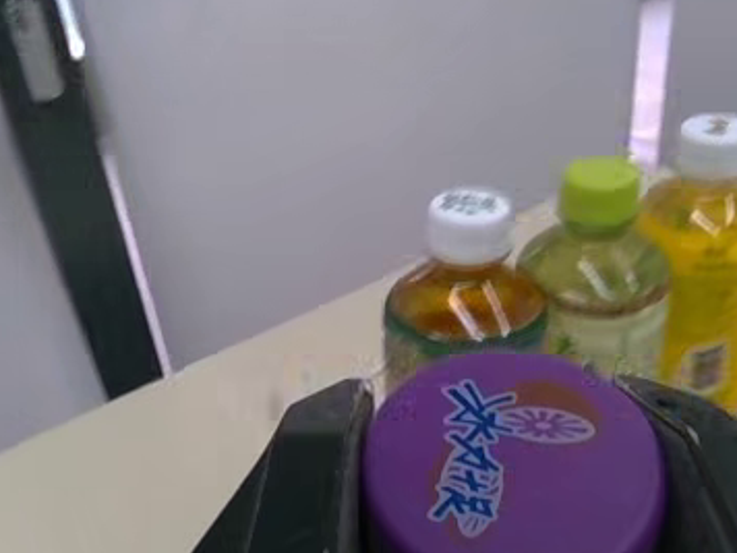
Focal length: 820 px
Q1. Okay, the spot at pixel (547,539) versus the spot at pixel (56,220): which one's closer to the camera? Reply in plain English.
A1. Of the spot at pixel (547,539) and the spot at pixel (56,220), the camera is closer to the spot at pixel (547,539).

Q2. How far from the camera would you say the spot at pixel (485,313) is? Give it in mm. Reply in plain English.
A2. From where the picture was taken, the spot at pixel (485,313) is about 292 mm away.

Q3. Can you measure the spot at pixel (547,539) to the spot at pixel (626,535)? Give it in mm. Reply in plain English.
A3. A straight line from the spot at pixel (547,539) to the spot at pixel (626,535) would be 7 mm long.

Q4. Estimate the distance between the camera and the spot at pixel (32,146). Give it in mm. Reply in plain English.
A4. The spot at pixel (32,146) sits 720 mm from the camera.

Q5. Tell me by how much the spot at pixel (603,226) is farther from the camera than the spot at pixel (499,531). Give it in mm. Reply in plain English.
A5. With the spot at pixel (499,531) set to zero depth, the spot at pixel (603,226) sits at 237 mm.

